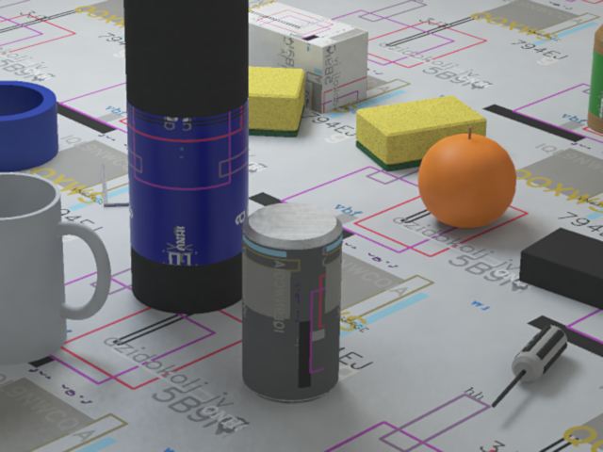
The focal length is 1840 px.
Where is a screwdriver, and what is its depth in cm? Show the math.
Pixel: (536, 358)
Endpoints: (515, 357), (537, 378)
Span in pixels = √((537 - 515)² + (378 - 357)²) = 30 px
Physical span ≈ 2.0 cm
Depth = focal length · physical span / span in pixels = 1840 · 2.0 / 30 = 122.7 cm
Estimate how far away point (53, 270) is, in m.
1.269
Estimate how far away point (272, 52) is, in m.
1.729
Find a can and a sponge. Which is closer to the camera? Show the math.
Can: pixel (291, 301), depth ≈ 119.7 cm
Sponge: pixel (413, 129), depth ≈ 158.4 cm
Depths: 119.7 < 158.4
Answer: can
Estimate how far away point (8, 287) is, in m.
1.251
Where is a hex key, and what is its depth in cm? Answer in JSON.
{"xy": [105, 192], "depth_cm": 153.4}
